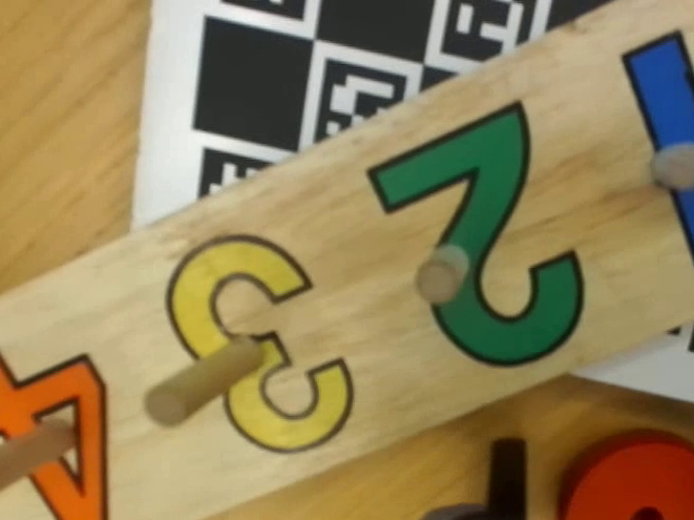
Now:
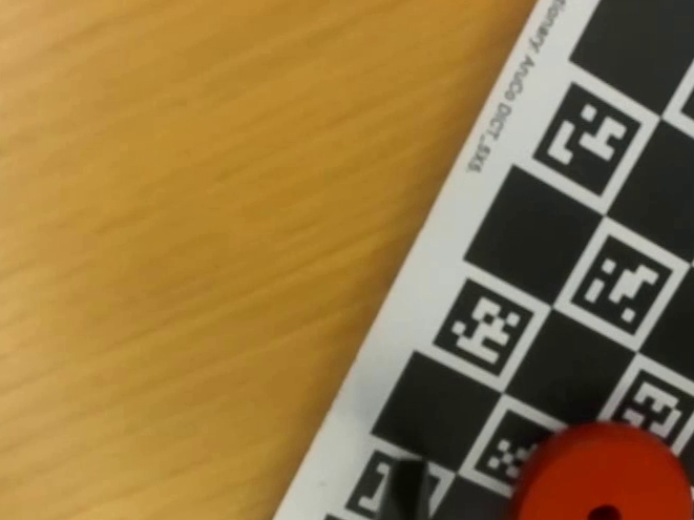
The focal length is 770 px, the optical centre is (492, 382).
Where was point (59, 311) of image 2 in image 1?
out of view
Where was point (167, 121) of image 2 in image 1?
out of view
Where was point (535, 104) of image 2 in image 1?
out of view
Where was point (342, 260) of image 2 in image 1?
out of view
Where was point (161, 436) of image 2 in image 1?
out of view
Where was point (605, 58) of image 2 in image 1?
out of view
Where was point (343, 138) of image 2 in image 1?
out of view
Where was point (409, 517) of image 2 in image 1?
on the gripper
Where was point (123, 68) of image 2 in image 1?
out of view
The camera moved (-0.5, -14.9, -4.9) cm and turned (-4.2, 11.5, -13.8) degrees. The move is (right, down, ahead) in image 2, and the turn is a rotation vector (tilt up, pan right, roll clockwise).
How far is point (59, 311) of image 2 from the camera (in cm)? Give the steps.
Same point in image 1: out of view, so can't triangulate
Depth by eye ~ 14.6 cm
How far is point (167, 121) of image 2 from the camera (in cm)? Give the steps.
Same point in image 1: out of view, so can't triangulate
Depth by eye ~ 13.7 cm
